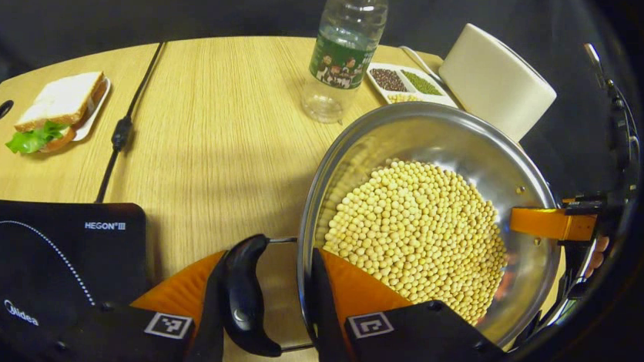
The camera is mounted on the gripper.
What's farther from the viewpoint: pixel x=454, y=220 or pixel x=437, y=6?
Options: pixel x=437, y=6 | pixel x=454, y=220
pixel x=437, y=6
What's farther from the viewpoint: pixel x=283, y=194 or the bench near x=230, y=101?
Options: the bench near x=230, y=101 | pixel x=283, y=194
the bench near x=230, y=101
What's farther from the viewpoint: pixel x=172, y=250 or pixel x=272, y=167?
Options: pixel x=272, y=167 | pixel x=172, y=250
pixel x=272, y=167
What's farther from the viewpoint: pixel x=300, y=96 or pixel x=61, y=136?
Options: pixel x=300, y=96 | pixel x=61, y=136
pixel x=300, y=96
